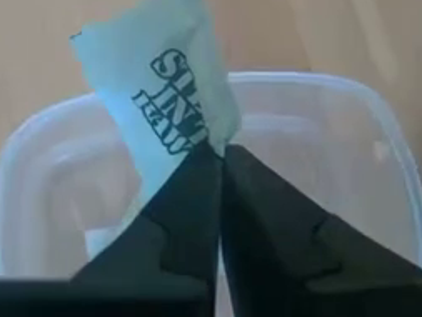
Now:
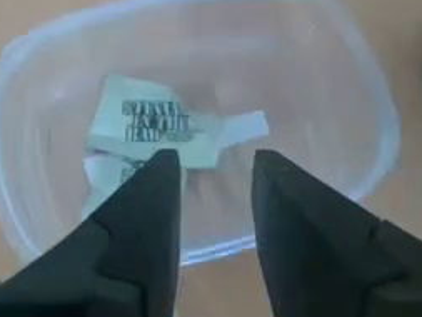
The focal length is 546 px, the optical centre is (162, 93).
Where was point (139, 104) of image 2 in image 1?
hidden
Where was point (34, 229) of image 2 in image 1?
hidden
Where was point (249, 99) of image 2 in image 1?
hidden
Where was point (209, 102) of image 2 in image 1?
hidden
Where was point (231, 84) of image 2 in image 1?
hidden
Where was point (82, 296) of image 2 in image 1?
on the gripper
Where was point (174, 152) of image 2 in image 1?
on the gripper
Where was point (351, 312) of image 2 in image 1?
on the gripper
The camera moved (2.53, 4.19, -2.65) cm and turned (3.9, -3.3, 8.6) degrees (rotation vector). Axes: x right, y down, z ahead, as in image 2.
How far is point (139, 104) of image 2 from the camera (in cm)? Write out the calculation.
Same point in image 1: hidden, so can't triangulate
Depth ≈ 23.7 cm
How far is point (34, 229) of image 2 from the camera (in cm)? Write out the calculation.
Same point in image 1: hidden, so can't triangulate
Depth ≈ 22.0 cm
